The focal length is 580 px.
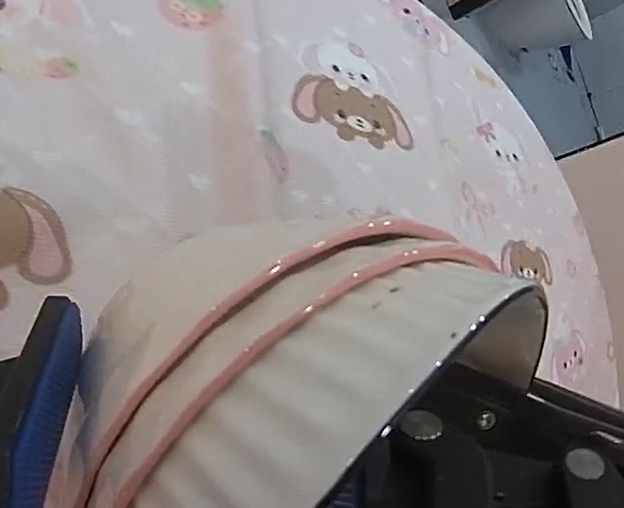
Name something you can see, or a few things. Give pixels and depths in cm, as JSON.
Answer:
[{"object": "bowl", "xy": [276, 441], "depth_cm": 7.6}]

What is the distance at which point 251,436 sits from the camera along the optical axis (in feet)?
0.253

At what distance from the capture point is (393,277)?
98 mm

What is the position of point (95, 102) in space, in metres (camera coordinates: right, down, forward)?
(-0.076, -0.053, 0.188)

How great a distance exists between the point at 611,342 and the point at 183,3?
1.699 ft

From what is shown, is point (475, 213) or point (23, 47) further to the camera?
point (475, 213)

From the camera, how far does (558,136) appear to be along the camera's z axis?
2555 mm

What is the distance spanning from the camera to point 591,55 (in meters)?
3.066

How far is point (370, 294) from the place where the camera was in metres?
0.093

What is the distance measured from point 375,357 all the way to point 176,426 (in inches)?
1.20

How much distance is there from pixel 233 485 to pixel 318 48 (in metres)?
0.251

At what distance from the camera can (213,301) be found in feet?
0.303

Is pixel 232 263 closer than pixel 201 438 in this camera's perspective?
No

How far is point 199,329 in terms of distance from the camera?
90 millimetres

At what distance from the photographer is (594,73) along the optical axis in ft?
10.138

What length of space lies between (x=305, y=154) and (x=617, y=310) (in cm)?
56.1

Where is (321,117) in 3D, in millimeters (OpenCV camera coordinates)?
(6, -65, 274)

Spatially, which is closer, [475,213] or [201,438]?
[201,438]
